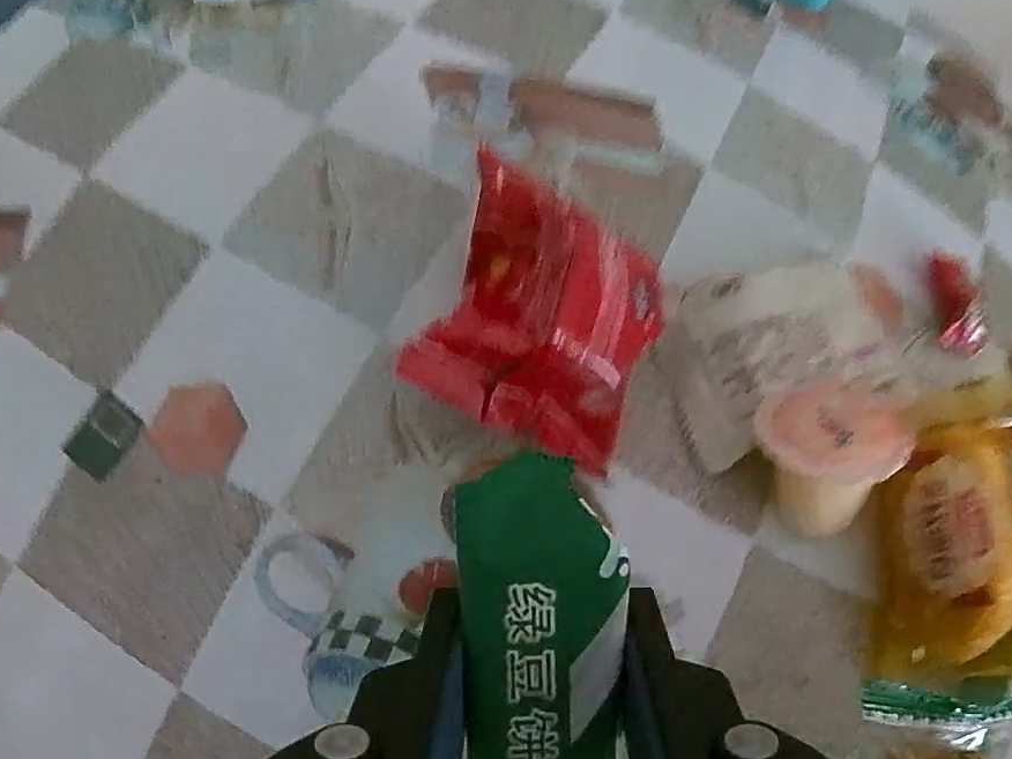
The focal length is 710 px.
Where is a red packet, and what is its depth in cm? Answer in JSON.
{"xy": [548, 335], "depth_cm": 17.8}
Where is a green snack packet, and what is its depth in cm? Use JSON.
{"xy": [541, 570], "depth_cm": 10.6}
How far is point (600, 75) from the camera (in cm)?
25.9
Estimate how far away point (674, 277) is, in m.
0.238
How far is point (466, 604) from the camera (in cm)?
10.6
